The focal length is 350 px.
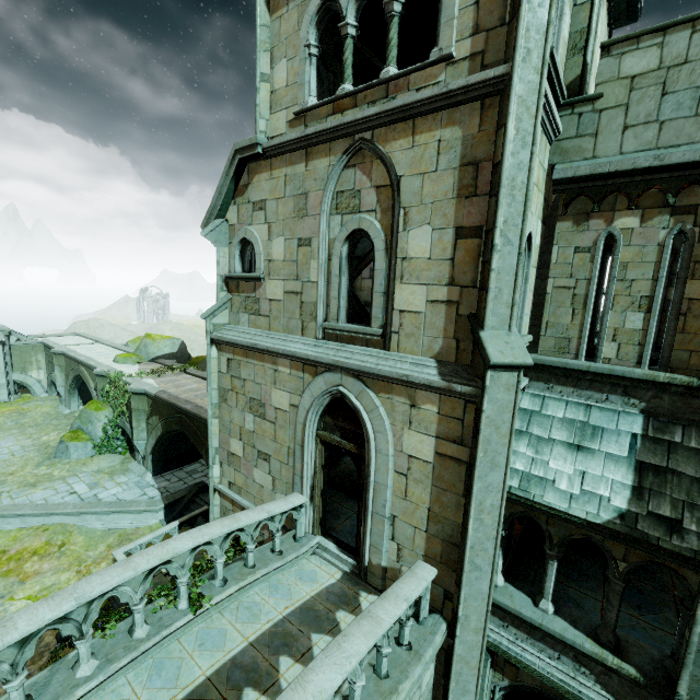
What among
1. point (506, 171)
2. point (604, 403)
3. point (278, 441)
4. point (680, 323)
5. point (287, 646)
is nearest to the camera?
point (506, 171)

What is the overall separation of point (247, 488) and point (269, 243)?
6544mm

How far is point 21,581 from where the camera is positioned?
1374cm

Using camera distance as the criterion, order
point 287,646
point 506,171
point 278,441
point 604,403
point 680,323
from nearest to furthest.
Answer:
1. point 506,171
2. point 287,646
3. point 680,323
4. point 604,403
5. point 278,441

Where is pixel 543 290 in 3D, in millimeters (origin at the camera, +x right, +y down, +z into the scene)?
(4072, -1257, 7383)

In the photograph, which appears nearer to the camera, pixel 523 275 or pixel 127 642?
pixel 127 642

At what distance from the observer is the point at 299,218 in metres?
7.71

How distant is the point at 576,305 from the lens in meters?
6.86

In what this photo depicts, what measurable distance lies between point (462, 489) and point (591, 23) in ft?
28.3

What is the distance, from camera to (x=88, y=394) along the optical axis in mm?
28828

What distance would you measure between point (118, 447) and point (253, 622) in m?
20.2

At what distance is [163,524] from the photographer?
1673cm

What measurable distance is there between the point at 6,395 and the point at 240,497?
3166 centimetres

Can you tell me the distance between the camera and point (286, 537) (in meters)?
8.08

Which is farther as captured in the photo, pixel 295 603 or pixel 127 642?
pixel 295 603

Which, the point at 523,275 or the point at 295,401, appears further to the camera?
the point at 295,401

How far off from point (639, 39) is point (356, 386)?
7544 mm

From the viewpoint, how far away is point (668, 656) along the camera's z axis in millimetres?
5930

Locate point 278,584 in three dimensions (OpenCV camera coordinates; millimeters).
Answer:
(-1424, 4663, 6957)

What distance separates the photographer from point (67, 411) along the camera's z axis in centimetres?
2784

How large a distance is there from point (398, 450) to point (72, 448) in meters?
22.2

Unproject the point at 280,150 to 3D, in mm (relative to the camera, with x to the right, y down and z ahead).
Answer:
(-1540, -4427, 7762)

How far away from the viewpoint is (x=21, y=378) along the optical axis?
29.9 metres
